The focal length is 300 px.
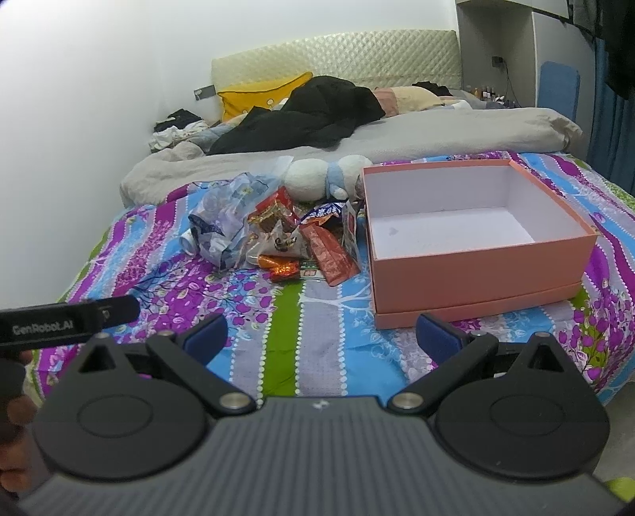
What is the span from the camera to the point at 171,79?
6.054 ft

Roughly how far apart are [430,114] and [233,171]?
30.50 inches

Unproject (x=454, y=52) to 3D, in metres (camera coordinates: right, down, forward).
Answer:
(0.975, -1.426, 1.674)

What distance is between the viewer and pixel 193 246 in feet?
1.967

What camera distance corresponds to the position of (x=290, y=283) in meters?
0.498

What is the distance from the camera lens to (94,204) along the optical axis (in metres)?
1.185

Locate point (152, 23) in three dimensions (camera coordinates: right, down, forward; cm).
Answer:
(-134.6, -176.8, 153.7)

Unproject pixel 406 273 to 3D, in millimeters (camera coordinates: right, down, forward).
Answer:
(98, 33, 331)

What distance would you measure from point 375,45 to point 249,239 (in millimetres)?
1841

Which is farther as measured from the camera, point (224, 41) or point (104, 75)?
point (224, 41)

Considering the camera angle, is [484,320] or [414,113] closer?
[484,320]

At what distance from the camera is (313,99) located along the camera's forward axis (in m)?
1.040

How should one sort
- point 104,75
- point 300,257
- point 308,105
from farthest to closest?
point 104,75 > point 308,105 > point 300,257

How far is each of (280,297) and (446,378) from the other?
419mm

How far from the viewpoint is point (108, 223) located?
1292mm

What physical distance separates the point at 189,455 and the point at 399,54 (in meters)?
2.241

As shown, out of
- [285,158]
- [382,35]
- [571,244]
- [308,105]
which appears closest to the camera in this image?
[571,244]

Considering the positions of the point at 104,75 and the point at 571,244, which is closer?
the point at 571,244

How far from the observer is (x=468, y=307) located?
0.352m

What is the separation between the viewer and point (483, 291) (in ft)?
1.108

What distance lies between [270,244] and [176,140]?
5.379 ft

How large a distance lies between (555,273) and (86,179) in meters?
1.763

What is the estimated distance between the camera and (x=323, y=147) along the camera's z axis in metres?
0.934
